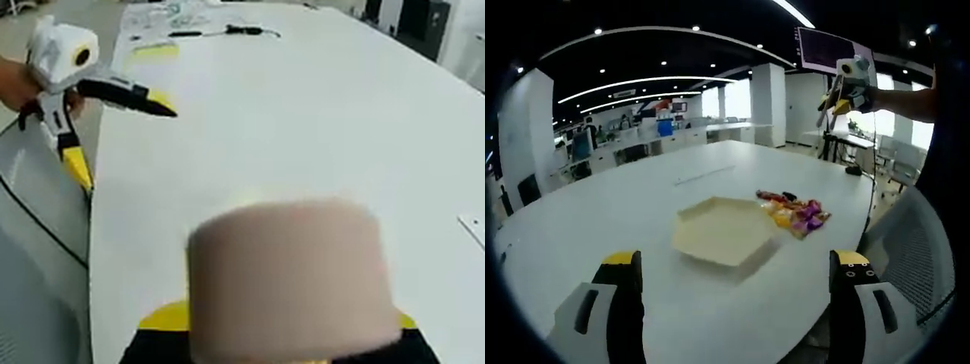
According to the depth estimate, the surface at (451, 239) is 486 mm from the camera.
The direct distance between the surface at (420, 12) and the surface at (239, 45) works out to 2077 mm.
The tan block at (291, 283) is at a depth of 61 mm.
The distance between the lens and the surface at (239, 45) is 1122 mm.
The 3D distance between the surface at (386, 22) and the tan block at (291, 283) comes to 3678 mm.
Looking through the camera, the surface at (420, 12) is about 2321 mm away.
